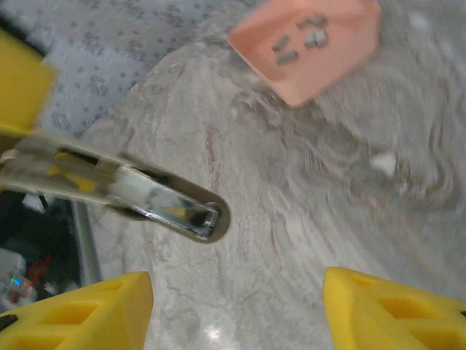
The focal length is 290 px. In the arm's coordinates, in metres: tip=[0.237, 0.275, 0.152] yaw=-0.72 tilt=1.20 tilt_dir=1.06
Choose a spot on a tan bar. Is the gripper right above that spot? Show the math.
Tan bar: pixel (87, 175)
Where the gripper would land: (334, 346)
Offset right in the image ~ -0.054 m
Offset up in the image ~ 0.045 m
Image right, in the arm's axes = (cos(yaw), sin(yaw)) = (cos(-0.72), sin(-0.72)) = (0.752, -0.659)
Image up, in the arm's axes = (-sin(yaw), cos(yaw)) = (0.659, 0.752)
Move = offset right * image right + offset up * image up = -0.054 * (0.752, -0.659) + 0.045 * (0.659, 0.752) = (-0.011, 0.069) m
Goal = tip + move = (0.237, 0.275) + (-0.011, 0.069) = (0.226, 0.344) m
Distance to move = sqrt((-0.011)**2 + 0.069**2) = 0.070 m
Lined up (within 0.02 m)? 0.070 >= 0.02, so no
